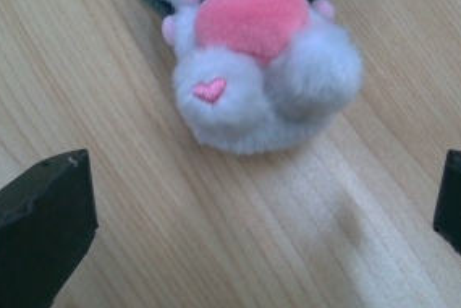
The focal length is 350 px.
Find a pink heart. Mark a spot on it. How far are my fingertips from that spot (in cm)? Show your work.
Where the fingertips would meet: pixel (260, 161), depth: about 11.2 cm
Pink heart: pixel (253, 17), depth: about 9.1 cm
Forward = object depth - fingertip depth = 9.1 - 11.2 = -2.1 cm
Right of the fingertips: about -0.3 cm
Down from the fingertips: about -3.8 cm
Distance = sqrt(forward^2 + right^2 + down^2) = sqrt((-2.1)^2 + (-0.3)^2 + (-3.8)^2) = 4.4 cm
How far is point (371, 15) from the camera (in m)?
0.151
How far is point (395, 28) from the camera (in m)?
0.149
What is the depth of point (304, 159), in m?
0.133
